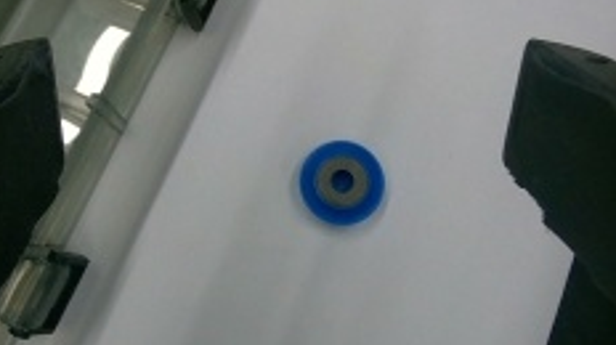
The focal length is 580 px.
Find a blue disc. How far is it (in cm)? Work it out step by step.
Position in the image: (343, 173)
Edges: (342, 141), (342, 224)
Apparent size = 224 − 141 = 83 px
Physical size ≈ 2.8 cm
Distance from the camera = focal length × physical size / apparent size = 580 × 2.8 / 83 = 19.6 cm
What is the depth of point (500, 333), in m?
0.189
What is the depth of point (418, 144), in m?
0.209
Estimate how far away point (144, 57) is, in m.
0.198
